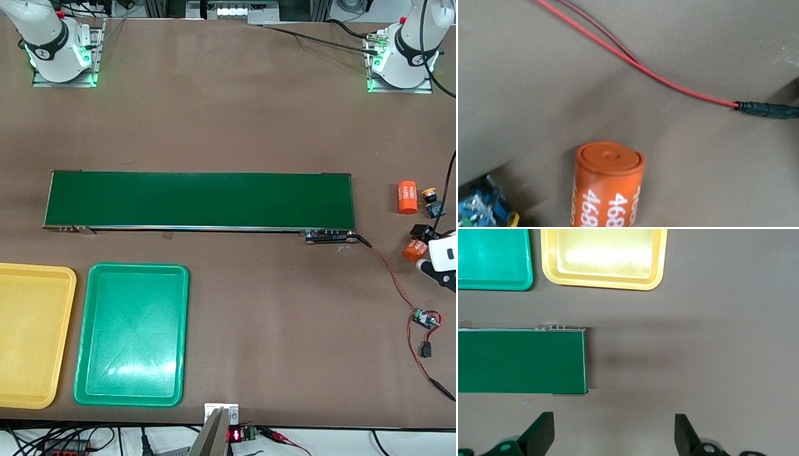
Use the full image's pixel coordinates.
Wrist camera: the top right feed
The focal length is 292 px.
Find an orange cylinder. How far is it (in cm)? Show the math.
Pixel: (605, 208)
Edges: (572, 204), (636, 210)
Span in the image = sqrt((636 - 572)**2 + (210 - 204)**2) = 64 px
True span ~ 4.1 cm
Depth = focal length * true span / span in the image = 292 * 4.1 / 64 = 18.7 cm
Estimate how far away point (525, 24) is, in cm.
17.4
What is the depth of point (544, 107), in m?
0.193
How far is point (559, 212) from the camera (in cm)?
22.4
